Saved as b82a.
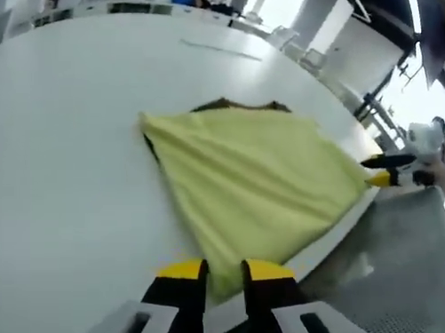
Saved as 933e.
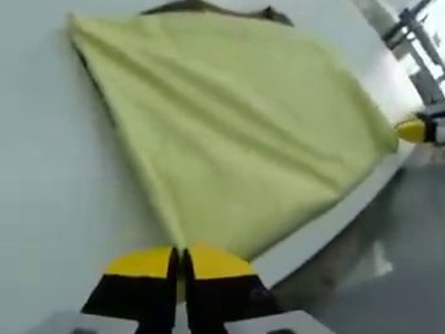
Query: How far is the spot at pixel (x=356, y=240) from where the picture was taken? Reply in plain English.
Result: The camera is separated from the spot at pixel (x=356, y=240) by 0.241 m.
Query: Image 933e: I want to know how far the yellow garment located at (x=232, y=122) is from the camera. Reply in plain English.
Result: From where the picture was taken, the yellow garment located at (x=232, y=122) is about 0.195 m away.
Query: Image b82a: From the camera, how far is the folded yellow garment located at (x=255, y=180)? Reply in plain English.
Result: The z-distance from the camera to the folded yellow garment located at (x=255, y=180) is 0.200 m.
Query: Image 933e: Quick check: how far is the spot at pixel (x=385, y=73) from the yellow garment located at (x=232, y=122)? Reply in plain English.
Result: The distance separating the spot at pixel (x=385, y=73) and the yellow garment located at (x=232, y=122) is roughly 0.540 m.
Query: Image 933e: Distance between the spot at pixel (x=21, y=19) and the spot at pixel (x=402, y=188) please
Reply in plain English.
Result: The spot at pixel (x=402, y=188) lies at a distance from the spot at pixel (x=21, y=19) of about 0.475 m.
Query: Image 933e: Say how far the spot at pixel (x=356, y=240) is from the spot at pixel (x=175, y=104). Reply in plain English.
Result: The spot at pixel (x=356, y=240) and the spot at pixel (x=175, y=104) are 0.208 m apart.
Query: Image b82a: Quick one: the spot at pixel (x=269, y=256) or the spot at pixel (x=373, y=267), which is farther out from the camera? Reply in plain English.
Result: Depth comparison of the spot at pixel (x=373, y=267) and the spot at pixel (x=269, y=256): the farther is the spot at pixel (x=373, y=267).
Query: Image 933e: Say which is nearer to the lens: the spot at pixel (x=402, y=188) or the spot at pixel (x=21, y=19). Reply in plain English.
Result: Of the spot at pixel (x=402, y=188) and the spot at pixel (x=21, y=19), nearest the camera position is the spot at pixel (x=21, y=19).
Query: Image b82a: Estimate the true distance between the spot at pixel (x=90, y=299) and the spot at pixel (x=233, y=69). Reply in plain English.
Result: The segment joining the spot at pixel (x=90, y=299) and the spot at pixel (x=233, y=69) has a length of 0.486 m.
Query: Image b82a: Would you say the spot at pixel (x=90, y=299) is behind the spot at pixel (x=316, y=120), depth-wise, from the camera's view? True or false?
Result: False
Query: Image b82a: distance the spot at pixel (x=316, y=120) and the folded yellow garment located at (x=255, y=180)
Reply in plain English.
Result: Straight-line distance, the spot at pixel (x=316, y=120) to the folded yellow garment located at (x=255, y=180): 0.315 m.
